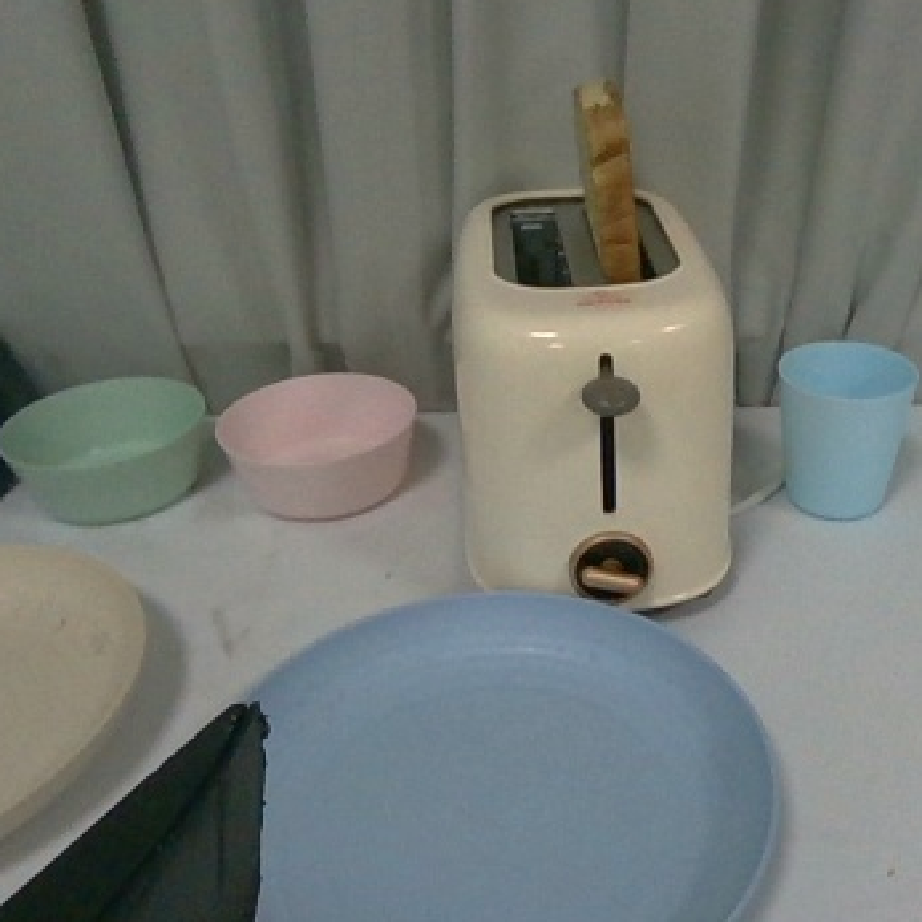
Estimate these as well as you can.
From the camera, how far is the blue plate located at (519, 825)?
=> about 41.1 centimetres
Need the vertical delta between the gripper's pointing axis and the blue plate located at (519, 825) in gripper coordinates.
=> down: 25.5 centimetres
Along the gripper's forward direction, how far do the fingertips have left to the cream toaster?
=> about 32.9 centimetres
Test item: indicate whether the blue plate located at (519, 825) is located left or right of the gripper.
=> left
